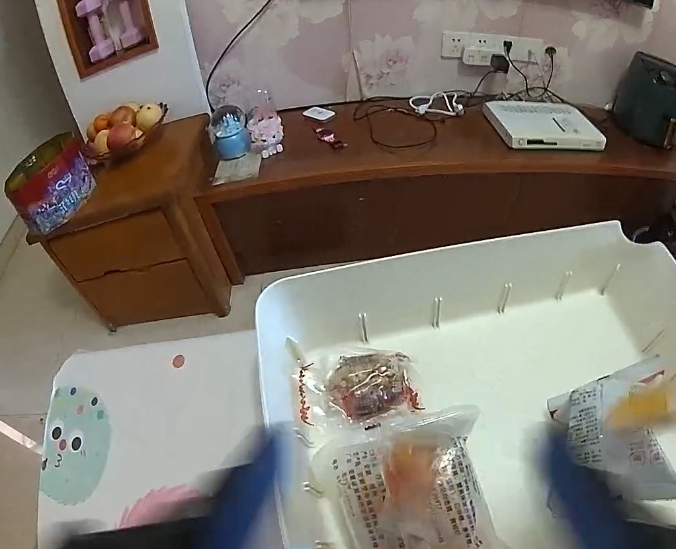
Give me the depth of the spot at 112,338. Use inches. Maybe 48.2 inches.
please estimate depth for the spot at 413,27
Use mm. Roughly 1067 millimetres.
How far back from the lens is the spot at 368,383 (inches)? Roughly 10.8 inches.
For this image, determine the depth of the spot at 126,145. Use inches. Maybe 37.3 inches.
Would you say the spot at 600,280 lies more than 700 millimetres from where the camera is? no
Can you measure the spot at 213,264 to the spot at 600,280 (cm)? Approximately 102.6 centimetres.
